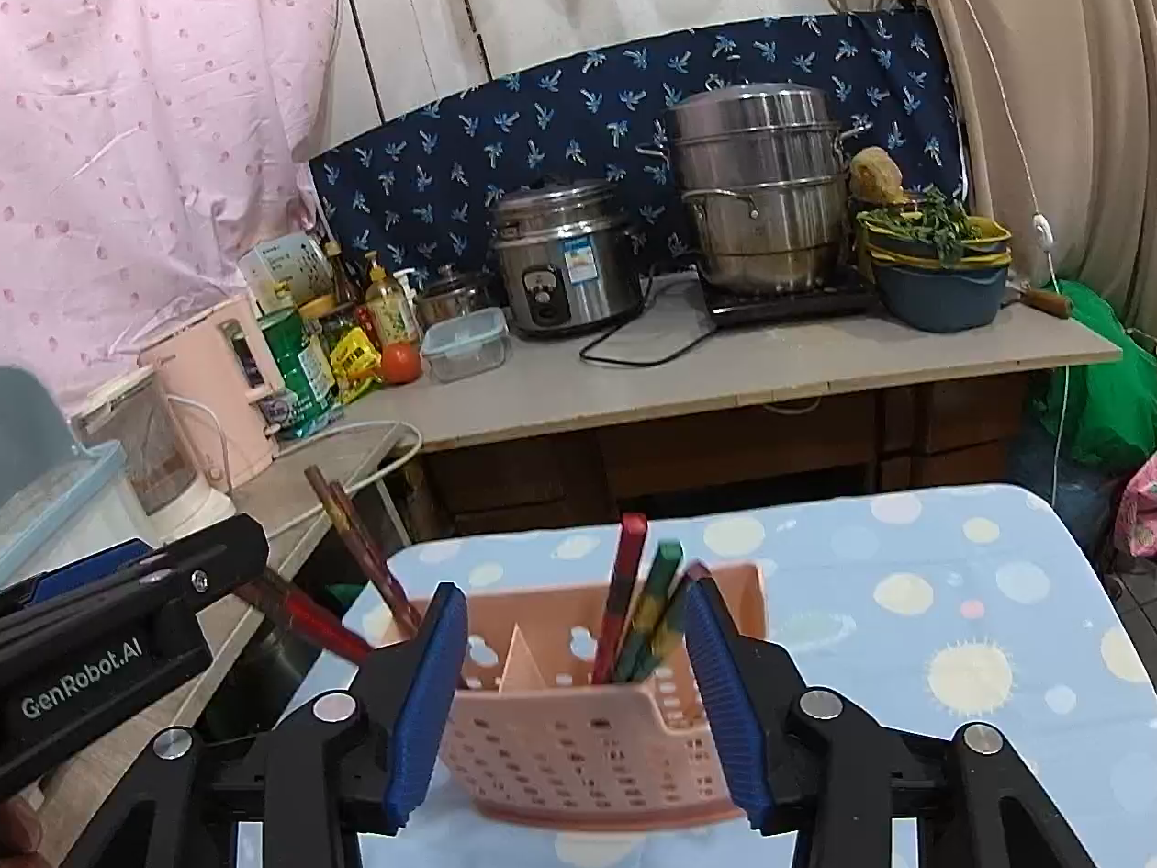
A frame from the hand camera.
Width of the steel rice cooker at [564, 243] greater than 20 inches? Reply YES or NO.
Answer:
NO
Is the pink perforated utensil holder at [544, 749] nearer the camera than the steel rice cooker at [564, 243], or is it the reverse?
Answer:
the pink perforated utensil holder
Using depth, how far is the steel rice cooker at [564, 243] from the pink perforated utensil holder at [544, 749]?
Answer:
~80.6 centimeters
